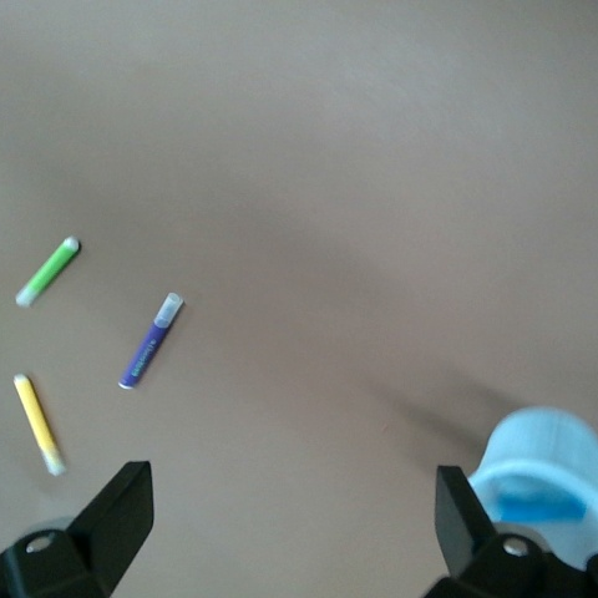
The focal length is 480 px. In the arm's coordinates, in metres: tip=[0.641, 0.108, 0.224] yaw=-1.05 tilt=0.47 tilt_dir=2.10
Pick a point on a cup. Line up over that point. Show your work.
Cup: pixel (548, 464)
Going straight down, the gripper lands at: (449, 345)
Gap right in the picture ≈ 0.075 m
Gap up in the picture ≈ -0.042 m
Picture right, in the arm's axes = (cos(yaw), sin(yaw)) = (cos(-1.05), sin(-1.05)) = (0.498, -0.867)
Picture up, in the arm's axes = (-sin(yaw), cos(yaw)) = (0.867, 0.498)
Move = gap right · picture right + gap up · picture up = 0.075 · (0.498, -0.867) + (-0.042) · (0.867, 0.498) = (0.001, -0.086) m
Target = tip + move = (0.641, 0.108) + (0.001, -0.086) = (0.642, 0.022) m
Length of the move = √(0.001² + (-0.086)²) = 0.086 m
Already lined up (within 0.02 m)? 0.086 ≥ 0.02, so no
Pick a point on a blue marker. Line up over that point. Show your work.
Blue marker: pixel (147, 351)
Going straight down, the gripper lands at: (449, 345)
Gap right in the picture ≈ -0.310 m
Gap up in the picture ≈ -0.032 m
Picture right, in the arm's axes = (cos(yaw), sin(yaw)) = (cos(-1.05), sin(-1.05)) = (0.498, -0.867)
Picture up, in the arm's axes = (-sin(yaw), cos(yaw)) = (0.867, 0.498)
Move = gap right · picture right + gap up · picture up = -0.310 · (0.498, -0.867) + (-0.032) · (0.867, 0.498) = (-0.182, 0.253) m
Target = tip + move = (0.641, 0.108) + (-0.182, 0.253) = (0.459, 0.361) m
Length of the move = √((-0.182)² + 0.253²) = 0.312 m
Already lined up (within 0.02 m)? 0.312 ≥ 0.02, so no
